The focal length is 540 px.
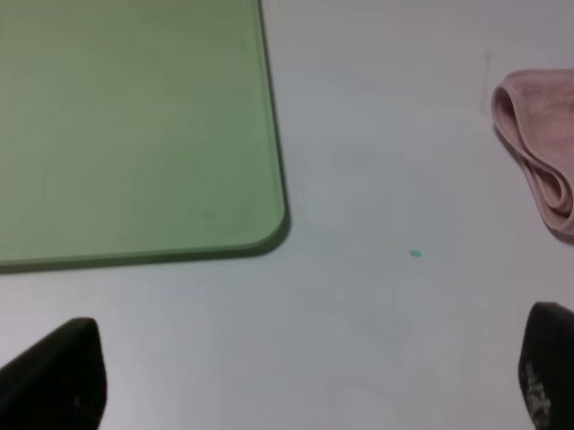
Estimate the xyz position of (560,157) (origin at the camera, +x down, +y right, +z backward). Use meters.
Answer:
(-0.050, 0.216, -0.443)

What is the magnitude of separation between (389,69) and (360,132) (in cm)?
9.2

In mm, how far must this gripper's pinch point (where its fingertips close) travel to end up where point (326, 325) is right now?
267

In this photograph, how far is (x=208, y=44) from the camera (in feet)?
1.789

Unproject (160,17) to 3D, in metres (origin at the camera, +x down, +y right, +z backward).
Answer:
(-0.207, -0.134, -0.563)

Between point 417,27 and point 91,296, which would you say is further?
point 417,27

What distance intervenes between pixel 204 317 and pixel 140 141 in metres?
0.174

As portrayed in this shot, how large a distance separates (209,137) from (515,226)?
26.6 centimetres

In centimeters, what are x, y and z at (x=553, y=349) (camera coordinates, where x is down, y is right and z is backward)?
(2.6, 5.2, -11.0)

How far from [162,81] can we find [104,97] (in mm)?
55

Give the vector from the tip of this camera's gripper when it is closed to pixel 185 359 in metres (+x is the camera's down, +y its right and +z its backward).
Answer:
(0.064, -0.075, -0.243)

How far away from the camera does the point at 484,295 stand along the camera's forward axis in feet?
1.333

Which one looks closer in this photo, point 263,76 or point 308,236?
point 308,236

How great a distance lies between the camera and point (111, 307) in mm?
385

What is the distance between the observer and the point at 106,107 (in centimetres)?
48.6

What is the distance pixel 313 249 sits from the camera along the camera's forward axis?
0.421m

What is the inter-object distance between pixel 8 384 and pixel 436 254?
36.8cm

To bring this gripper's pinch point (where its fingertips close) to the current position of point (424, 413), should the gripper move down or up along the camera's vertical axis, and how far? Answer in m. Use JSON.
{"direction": "down", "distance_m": 0.096}

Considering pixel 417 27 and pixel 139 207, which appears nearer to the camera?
pixel 139 207

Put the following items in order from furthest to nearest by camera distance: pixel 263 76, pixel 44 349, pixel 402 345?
pixel 263 76, pixel 402 345, pixel 44 349

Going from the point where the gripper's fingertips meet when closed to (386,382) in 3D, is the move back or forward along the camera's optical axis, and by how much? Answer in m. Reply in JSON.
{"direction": "forward", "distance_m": 0.241}

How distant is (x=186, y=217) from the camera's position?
42.7 centimetres

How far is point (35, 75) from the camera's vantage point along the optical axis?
501 mm

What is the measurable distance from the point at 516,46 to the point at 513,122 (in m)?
0.148

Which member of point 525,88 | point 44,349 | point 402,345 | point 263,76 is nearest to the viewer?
point 44,349

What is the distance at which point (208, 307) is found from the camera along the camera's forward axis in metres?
0.389

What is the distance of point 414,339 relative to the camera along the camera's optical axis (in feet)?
1.259
